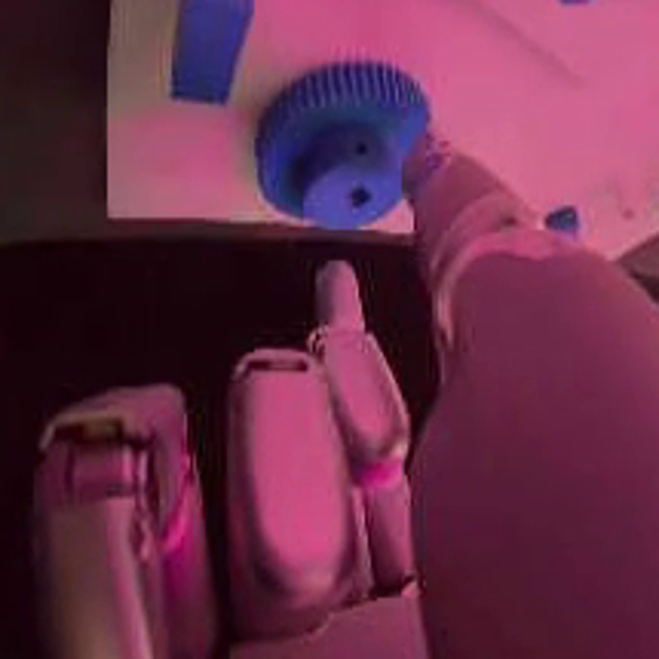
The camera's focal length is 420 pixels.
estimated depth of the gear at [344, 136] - 0.120 metres
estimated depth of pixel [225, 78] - 0.079 metres
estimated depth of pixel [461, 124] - 0.142 metres
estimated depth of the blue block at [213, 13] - 0.066 metres
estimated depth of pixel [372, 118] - 0.118 metres
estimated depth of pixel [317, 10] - 0.094 metres
